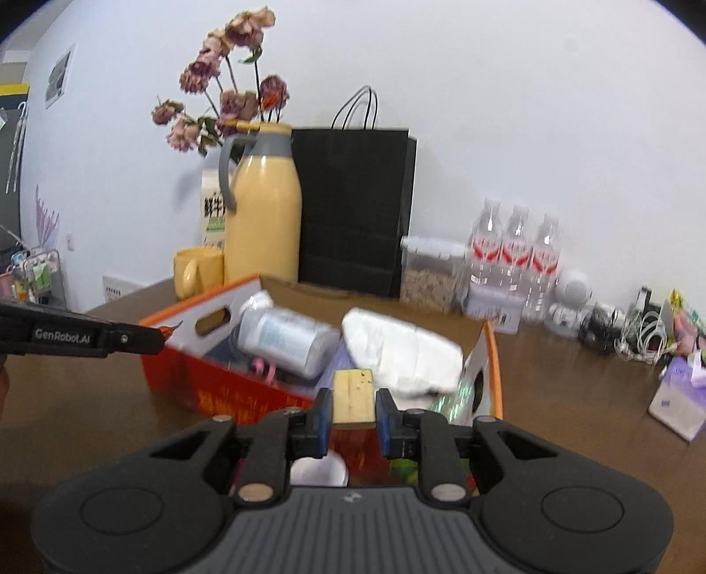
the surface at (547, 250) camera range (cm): 54.8
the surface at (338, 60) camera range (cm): 57.9
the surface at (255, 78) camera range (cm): 64.4
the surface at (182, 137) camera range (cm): 51.6
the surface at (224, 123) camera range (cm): 49.9
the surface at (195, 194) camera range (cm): 81.8
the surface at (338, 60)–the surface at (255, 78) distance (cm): 22.6
